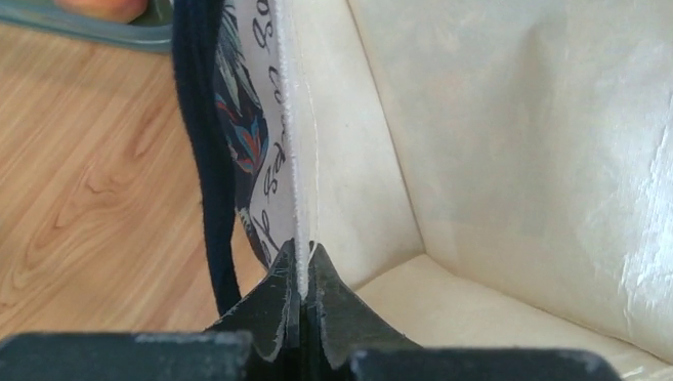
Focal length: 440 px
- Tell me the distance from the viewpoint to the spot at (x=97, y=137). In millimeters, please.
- About 355 mm
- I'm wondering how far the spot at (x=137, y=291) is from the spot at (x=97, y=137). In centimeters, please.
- About 13.2 cm
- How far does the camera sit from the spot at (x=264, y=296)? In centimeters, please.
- About 9.4 cm
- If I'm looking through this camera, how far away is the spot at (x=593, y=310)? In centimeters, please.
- About 24.2 cm
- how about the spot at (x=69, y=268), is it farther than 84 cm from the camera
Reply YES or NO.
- NO
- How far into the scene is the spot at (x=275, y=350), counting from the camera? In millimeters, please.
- About 66 mm
